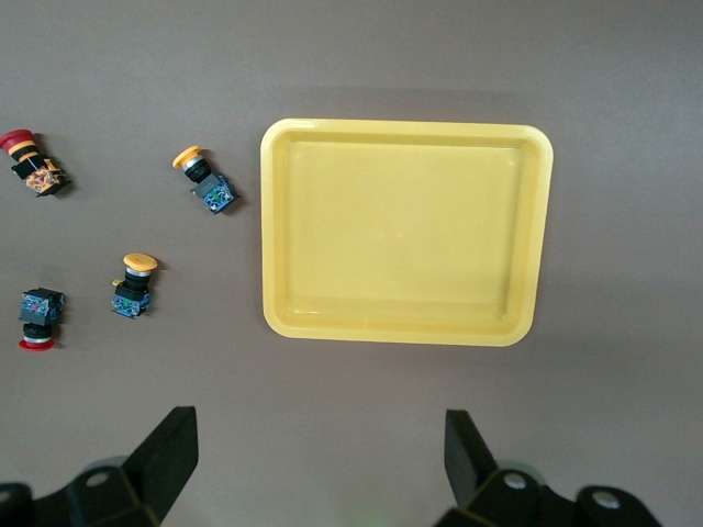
Query: Please tell me the depth of the point at column 109, row 36 as seen from the camera. I need it in centimeters.
Result: roughly 49 cm
Query: Please tell me the depth of the point at column 264, row 445 as seen from the camera. I need it in centimeters.
Result: roughly 60 cm
Query: Please tell me the depth of the point at column 137, row 337 as seen from the camera. I need it in centimeters.
Result: roughly 58 cm
Query: Please tell me the depth of the point at column 614, row 120 as seen from the camera. I need it in centimeters.
Result: roughly 49 cm
Query: Please tell me the depth of the point at column 609, row 122 as seen from the camera. I need it in centimeters.
Result: roughly 49 cm
Query: Please tell me the depth of the point at column 85, row 339 as seen from the camera. I need it in centimeters.
Result: roughly 58 cm
Query: Depth estimate for the point at column 135, row 257, please. I need it in centimeters.
Result: roughly 53 cm
